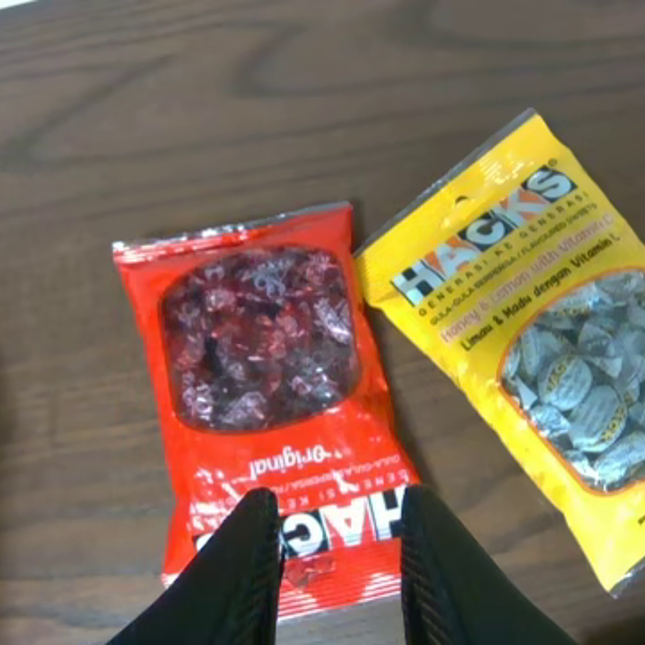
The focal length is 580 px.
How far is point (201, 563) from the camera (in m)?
0.067
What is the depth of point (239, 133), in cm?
30.3
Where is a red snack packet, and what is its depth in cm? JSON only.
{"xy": [271, 391], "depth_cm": 23.8}
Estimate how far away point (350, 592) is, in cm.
22.5
